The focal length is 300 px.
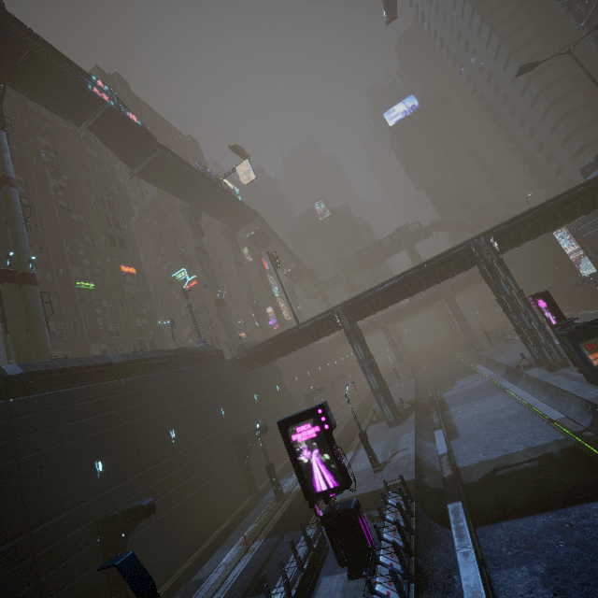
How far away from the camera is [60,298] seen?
3041 centimetres

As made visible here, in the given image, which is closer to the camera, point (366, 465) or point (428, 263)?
point (366, 465)

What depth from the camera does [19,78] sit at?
1060 inches

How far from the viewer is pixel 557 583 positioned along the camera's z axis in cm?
891

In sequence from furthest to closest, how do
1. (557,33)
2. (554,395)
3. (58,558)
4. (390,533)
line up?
(557,33) → (554,395) → (58,558) → (390,533)

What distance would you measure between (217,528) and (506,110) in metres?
82.3

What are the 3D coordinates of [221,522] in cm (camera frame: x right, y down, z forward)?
(-572, 1661, 2219)

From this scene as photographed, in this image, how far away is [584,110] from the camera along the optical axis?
47.6 m

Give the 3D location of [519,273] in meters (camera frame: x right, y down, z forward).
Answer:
(41.13, -4.78, 55.66)

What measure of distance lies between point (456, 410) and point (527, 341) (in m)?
8.70

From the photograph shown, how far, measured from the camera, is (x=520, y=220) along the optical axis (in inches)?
958

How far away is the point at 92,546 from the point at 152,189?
172 ft

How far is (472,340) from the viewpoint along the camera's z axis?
5581cm

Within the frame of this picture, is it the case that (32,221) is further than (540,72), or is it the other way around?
(540,72)

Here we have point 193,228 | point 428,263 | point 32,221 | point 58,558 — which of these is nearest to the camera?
point 58,558

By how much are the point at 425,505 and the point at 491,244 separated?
2110 centimetres

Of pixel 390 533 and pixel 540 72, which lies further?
pixel 540 72

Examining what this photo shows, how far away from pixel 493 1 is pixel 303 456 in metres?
80.9

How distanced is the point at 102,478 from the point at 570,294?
5722 centimetres

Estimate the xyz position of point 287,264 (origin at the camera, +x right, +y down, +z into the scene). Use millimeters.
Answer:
(-2788, -8141, 71375)

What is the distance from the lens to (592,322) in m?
16.3

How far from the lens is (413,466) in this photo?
17.8m

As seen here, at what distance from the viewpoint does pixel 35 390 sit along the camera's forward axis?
632 inches
